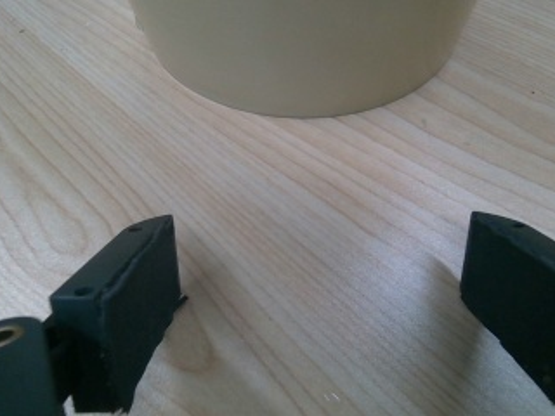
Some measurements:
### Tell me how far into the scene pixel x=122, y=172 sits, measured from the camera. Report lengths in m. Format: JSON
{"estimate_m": 0.125}

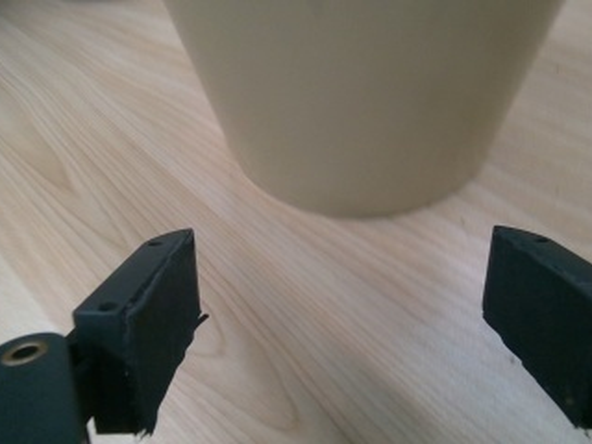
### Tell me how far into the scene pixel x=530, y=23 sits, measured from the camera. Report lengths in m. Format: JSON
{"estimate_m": 0.111}

